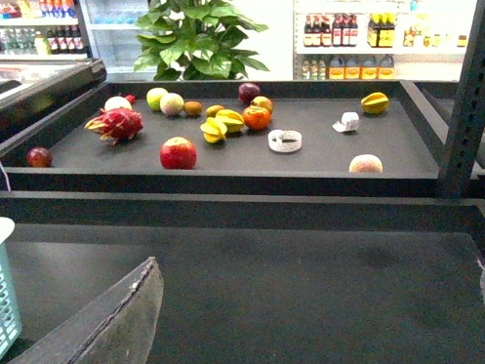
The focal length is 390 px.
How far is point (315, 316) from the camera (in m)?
0.63
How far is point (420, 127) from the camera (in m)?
1.20
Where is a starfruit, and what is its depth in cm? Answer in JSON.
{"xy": [375, 103], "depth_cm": 131.6}
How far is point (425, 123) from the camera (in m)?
1.15
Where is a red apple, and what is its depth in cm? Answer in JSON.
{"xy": [39, 157], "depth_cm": 102.3}
